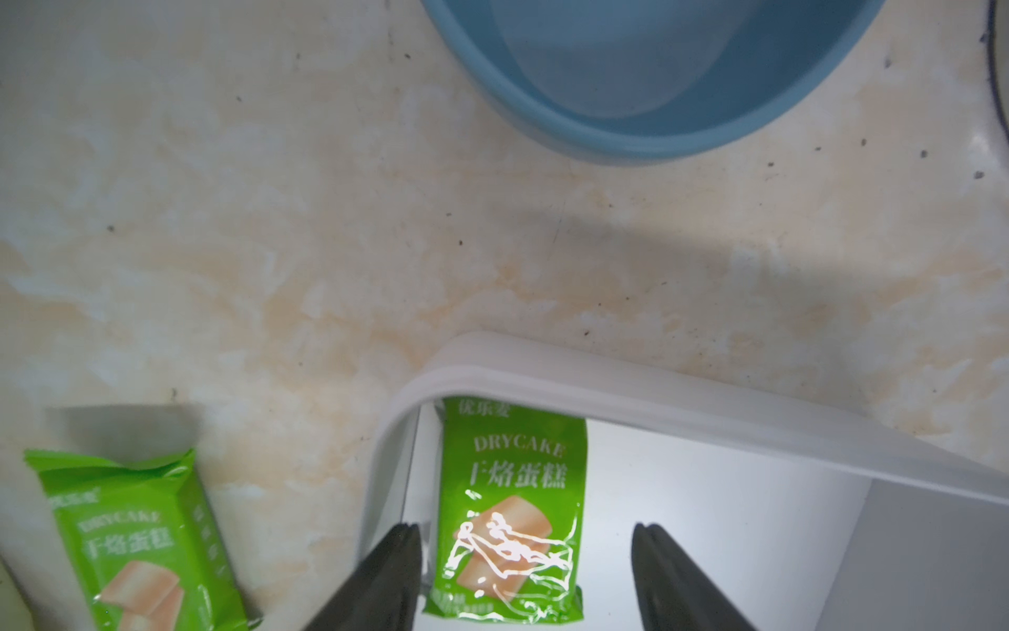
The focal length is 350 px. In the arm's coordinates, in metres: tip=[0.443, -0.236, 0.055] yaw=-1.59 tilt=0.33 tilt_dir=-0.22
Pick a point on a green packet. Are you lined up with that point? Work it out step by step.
Green packet: at (513, 452)
Spot straight below the gripper: (511, 512)
Offset right in the picture ≈ 0.001 m
Offset up in the picture ≈ 0.016 m
Picture right, in the arm's axes = (cos(yaw), sin(yaw)) = (cos(-1.59), sin(-1.59)) = (-0.019, -1.000)
Picture up, in the arm's axes = (-sin(yaw), cos(yaw)) = (1.000, -0.019)
Move = offset right · picture right + offset up · picture up = 0.001 · (-0.019, -1.000) + 0.016 · (1.000, -0.019) = (0.016, -0.001) m
New position = tip + move = (0.443, -0.236) + (0.016, -0.001) = (0.459, -0.237) m
Distance to move = √(0.016² + (-0.001)²) = 0.016 m
Lined up (within 0.02 m)? 0.016 < 0.02, so yes
